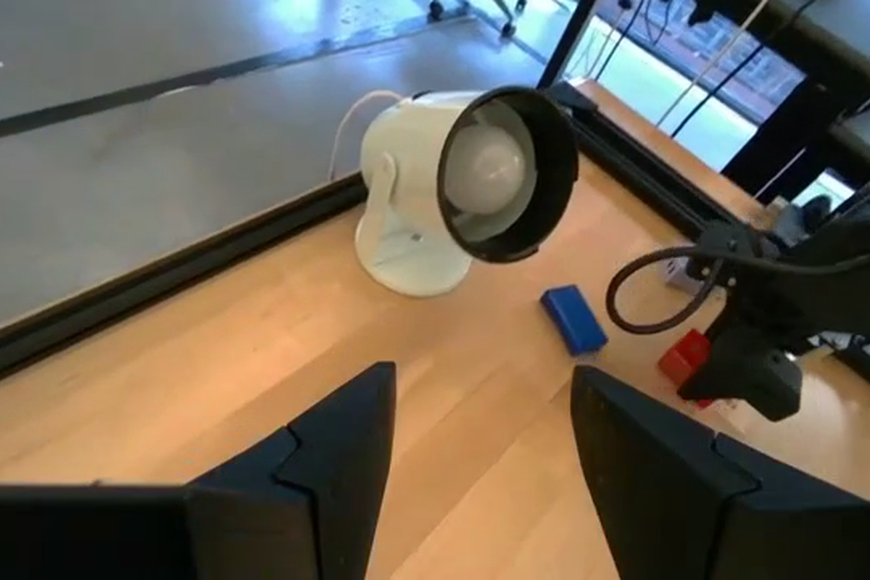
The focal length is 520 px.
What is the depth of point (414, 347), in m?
0.41
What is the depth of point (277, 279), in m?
0.41
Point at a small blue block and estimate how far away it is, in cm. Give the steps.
Position in the image: (563, 300)
Edges: (556, 289), (592, 352)
Size in pixels = √((592 − 556)² + (352 − 289)²) = 73 px
Actual size ≈ 6.4 cm
Depth = focal length × actual size / size in pixels = 520 × 6.4 / 73 = 45.6 cm
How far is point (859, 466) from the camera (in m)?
0.47
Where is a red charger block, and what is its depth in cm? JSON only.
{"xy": [680, 361], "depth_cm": 45.8}
